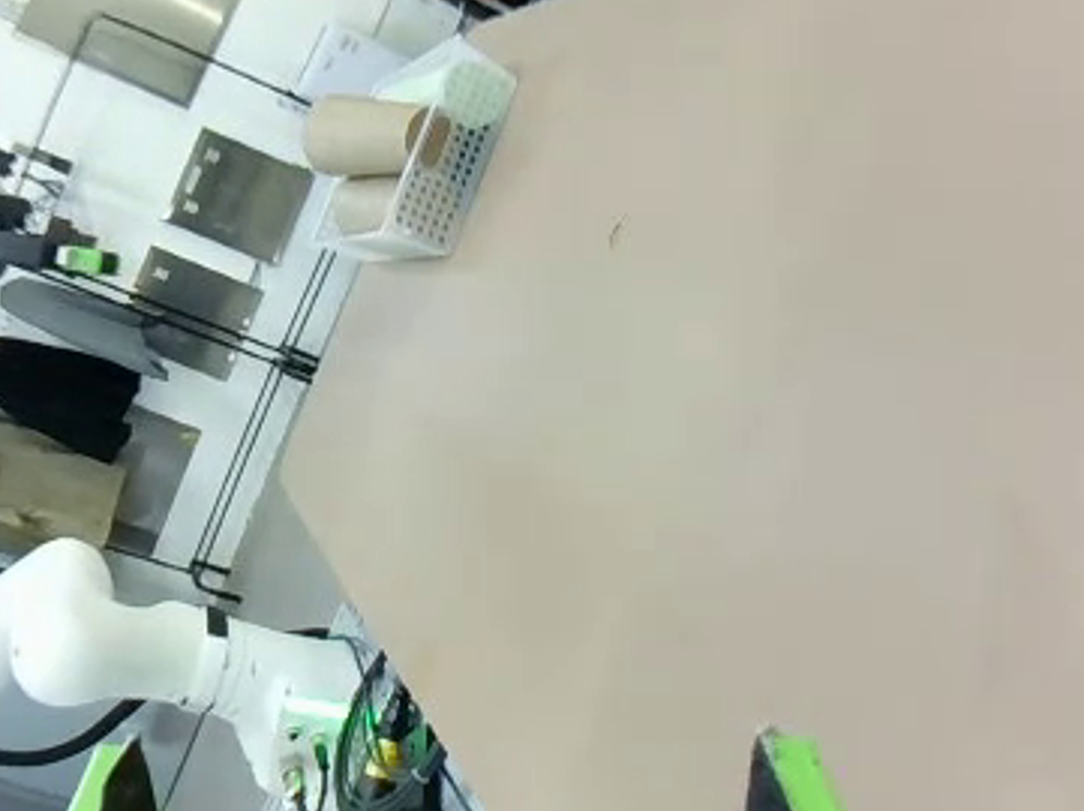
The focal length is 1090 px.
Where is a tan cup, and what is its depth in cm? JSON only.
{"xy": [355, 133], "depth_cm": 101.9}
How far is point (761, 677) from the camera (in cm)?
46.4
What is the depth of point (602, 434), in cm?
66.1
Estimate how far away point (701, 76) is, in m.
0.69
